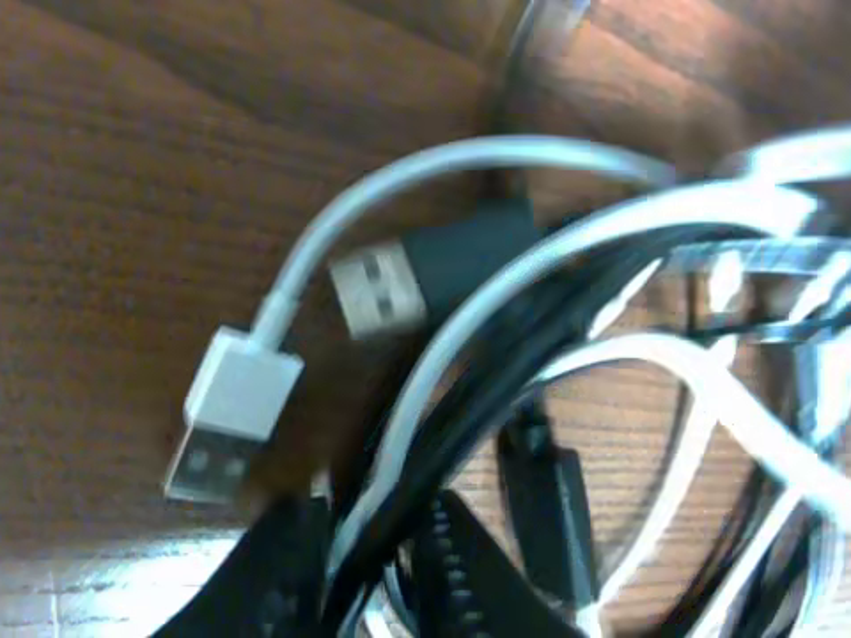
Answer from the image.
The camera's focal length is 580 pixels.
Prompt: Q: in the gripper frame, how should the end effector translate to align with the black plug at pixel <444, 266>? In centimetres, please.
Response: right 1 cm, up 4 cm

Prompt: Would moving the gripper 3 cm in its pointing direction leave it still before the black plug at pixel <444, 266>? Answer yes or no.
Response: no

